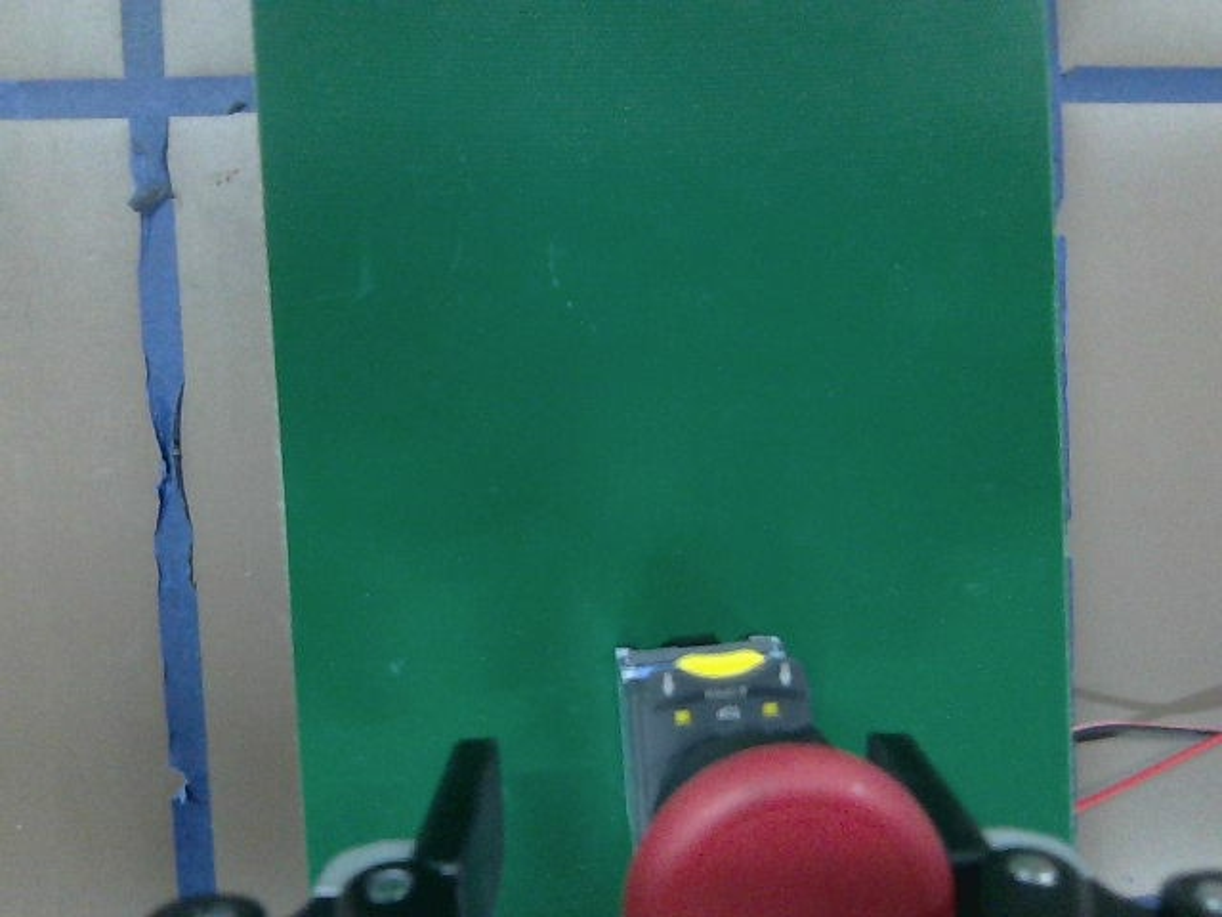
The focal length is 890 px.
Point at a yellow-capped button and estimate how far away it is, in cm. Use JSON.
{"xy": [732, 663], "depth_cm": 15.5}
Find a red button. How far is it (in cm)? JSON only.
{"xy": [783, 830], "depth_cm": 11.9}
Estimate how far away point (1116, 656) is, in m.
0.253
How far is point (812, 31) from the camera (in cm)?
16.8
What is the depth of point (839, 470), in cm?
17.2
